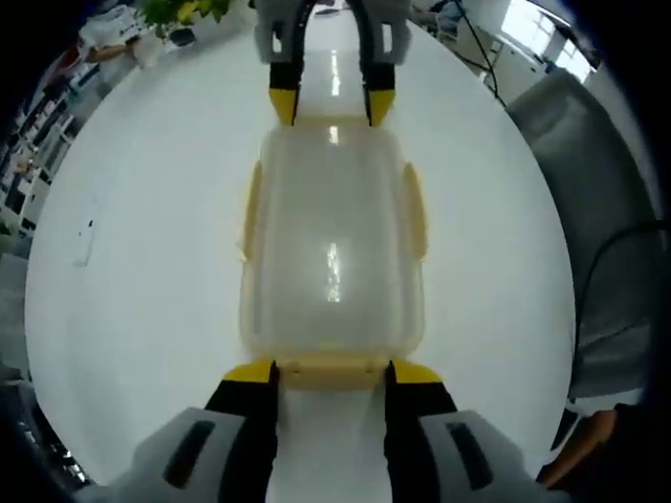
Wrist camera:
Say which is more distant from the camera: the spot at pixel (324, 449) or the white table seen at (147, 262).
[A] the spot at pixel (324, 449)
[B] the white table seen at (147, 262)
B
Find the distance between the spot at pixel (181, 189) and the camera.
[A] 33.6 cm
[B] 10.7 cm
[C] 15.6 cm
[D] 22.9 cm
C
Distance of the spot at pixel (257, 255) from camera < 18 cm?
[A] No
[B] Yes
B
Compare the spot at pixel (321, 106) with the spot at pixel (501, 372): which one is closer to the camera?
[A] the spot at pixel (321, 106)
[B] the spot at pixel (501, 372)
B
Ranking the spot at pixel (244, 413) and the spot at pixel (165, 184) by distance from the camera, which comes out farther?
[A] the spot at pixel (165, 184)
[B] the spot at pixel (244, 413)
A
